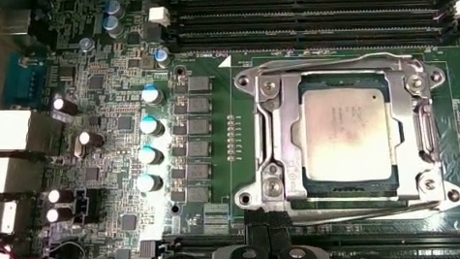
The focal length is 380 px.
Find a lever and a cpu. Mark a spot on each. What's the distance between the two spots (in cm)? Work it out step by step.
Lever: at (370, 211), depth ≈ 17.0 cm
Cpu: at (347, 131), depth ≈ 17.4 cm
Difference across the image ≈ 3.7 cm
Depth difference = 17.4 - 17.0 = 0.4 cm
Total distance = √(difference across the image² + depth difference²) = √(3.7² + 0.4²) = 3.7 cm
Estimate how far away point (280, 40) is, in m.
0.194
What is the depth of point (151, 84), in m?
0.186
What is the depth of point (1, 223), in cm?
16.2
